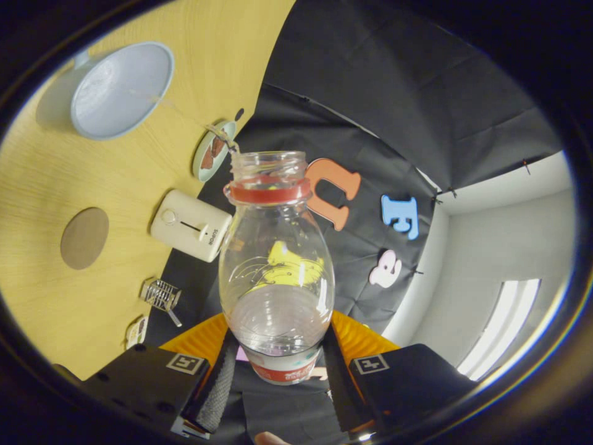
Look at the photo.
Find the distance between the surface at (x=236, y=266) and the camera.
around 8.5 centimetres
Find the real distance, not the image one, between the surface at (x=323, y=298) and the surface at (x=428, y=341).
around 263.6 centimetres
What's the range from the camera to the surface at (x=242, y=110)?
around 56.1 centimetres
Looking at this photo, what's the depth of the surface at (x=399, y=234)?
around 119.3 centimetres
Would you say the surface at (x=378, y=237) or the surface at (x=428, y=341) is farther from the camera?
the surface at (x=428, y=341)
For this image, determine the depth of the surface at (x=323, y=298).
around 9.1 centimetres
